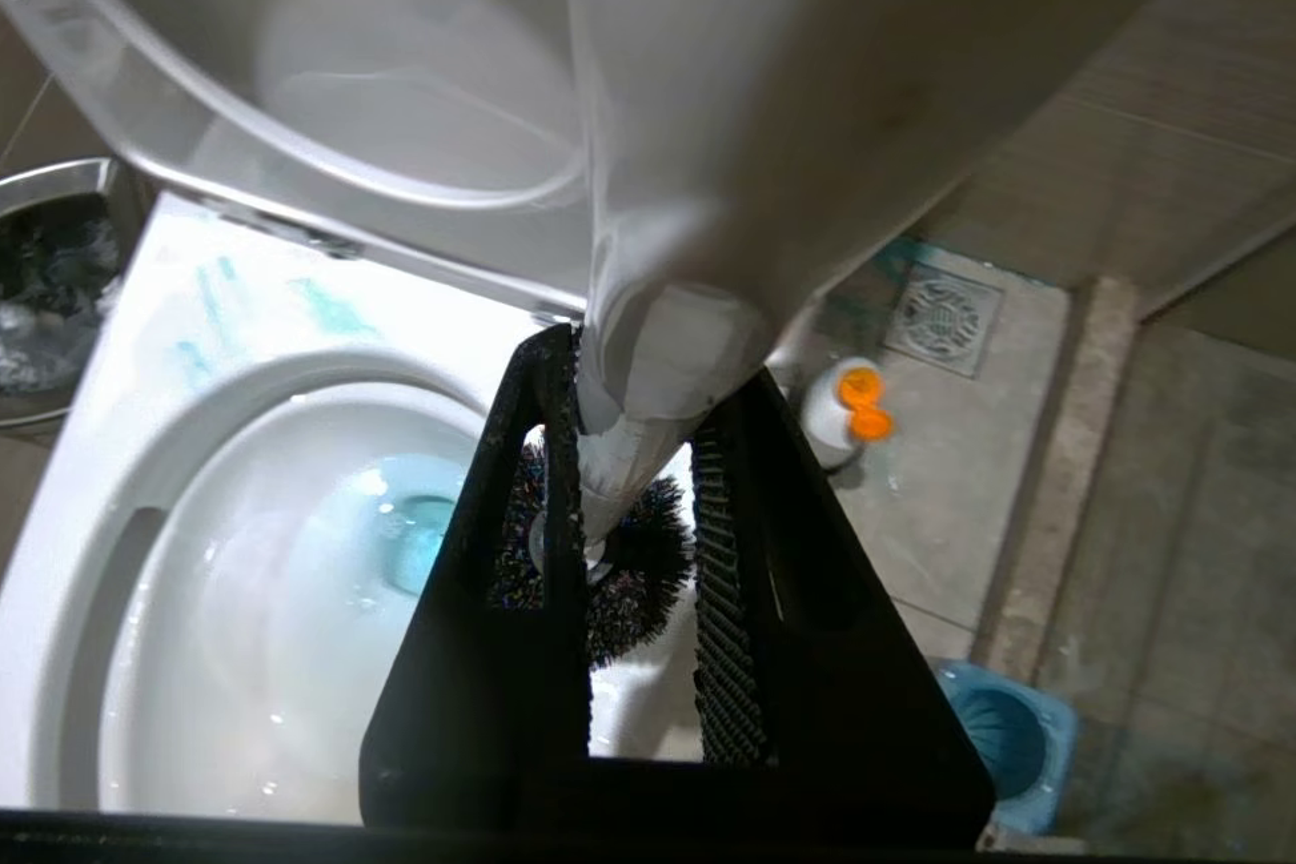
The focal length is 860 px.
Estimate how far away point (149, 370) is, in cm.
52.5
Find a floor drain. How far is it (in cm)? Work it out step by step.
Position in the image: (945, 314)
Endpoints: (900, 304), (987, 334)
Size in pixels = sqrt((987 - 900)^2 + (334 - 304)^2) = 92 px
True size: about 9.0 cm
Depth = focal length * true size / size in pixels = 860 * 9.0 / 92 = 84.1 cm
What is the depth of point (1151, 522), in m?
0.767
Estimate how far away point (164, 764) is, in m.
0.552
